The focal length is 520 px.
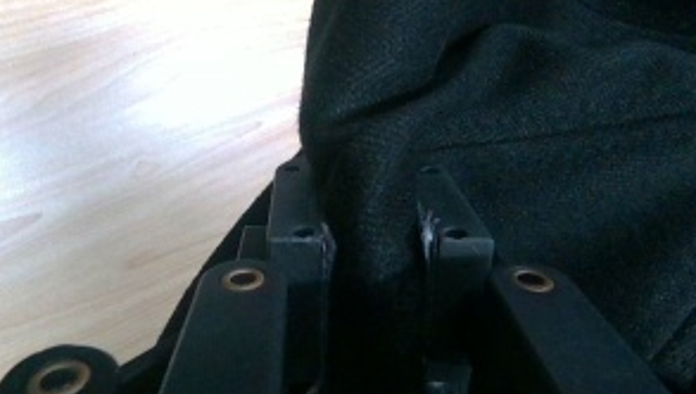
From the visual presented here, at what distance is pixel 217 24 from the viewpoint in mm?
420

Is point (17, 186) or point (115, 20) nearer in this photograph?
point (17, 186)

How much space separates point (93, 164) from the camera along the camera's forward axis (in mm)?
344

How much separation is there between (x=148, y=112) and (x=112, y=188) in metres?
0.06

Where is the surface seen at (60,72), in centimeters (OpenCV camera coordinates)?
(-20.3, -8.8, 34.6)

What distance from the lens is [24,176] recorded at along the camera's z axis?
1.050 ft

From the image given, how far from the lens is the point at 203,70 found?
40.4 cm

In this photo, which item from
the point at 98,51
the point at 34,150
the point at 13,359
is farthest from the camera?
the point at 98,51

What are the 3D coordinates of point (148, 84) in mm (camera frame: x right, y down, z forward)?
(-151, -85, 377)

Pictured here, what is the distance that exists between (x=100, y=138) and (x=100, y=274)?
0.312 ft

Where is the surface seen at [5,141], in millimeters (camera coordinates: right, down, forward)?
(-224, -36, 319)

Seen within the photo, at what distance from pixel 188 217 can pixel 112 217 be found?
2.07 inches

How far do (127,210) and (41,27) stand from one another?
0.14 metres

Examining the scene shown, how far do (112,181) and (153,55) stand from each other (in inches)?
4.17

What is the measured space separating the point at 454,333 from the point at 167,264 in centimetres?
30.7

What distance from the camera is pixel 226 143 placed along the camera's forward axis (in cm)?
39.9

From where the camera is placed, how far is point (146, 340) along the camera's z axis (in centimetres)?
33.6

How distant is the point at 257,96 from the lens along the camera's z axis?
424 millimetres

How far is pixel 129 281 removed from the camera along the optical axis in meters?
0.34

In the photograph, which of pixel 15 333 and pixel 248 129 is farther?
pixel 248 129

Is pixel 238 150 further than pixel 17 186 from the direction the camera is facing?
Yes

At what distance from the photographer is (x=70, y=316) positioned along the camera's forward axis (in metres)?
0.32

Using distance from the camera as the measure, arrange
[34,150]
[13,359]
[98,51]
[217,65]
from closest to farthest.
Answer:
[13,359] → [34,150] → [98,51] → [217,65]
